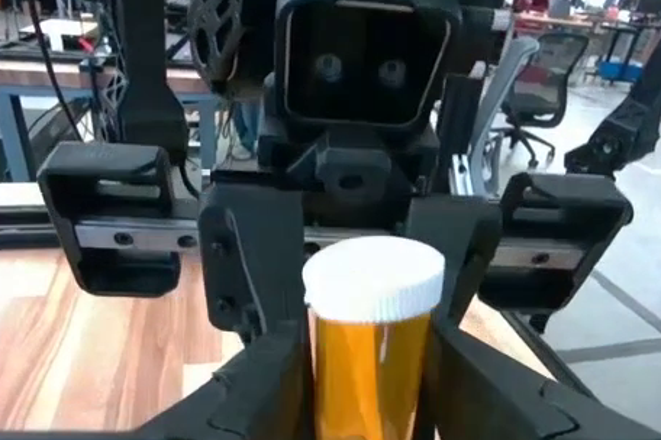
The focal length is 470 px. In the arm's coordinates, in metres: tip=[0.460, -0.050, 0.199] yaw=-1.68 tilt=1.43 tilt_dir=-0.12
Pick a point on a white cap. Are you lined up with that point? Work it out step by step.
White cap: pixel (373, 277)
Going straight down, the gripper lands at: (372, 342)
Error right in the image ≈ -0.003 m
Error up in the image ≈ -0.008 m (measured parallel to the ground, though from here the point appears above the landing spot)
Image right, in the arm's axes = (cos(yaw), sin(yaw)) = (cos(-1.68), sin(-1.68)) = (-0.109, -0.994)
Image up, in the arm's axes = (-sin(yaw), cos(yaw)) = (0.994, -0.109)
Move = error right × image right + error up × image up = -0.003 × (-0.109, -0.994) + (-0.008) × (0.994, -0.109) = (-0.008, 0.004) m
Target = tip + move = (0.460, -0.050) + (-0.008, 0.004) = (0.452, -0.046) m
Length of the move = √((-0.008)² + 0.004²) = 0.009 m
Lined up (within 0.02 m)? 0.009 < 0.02, so yes
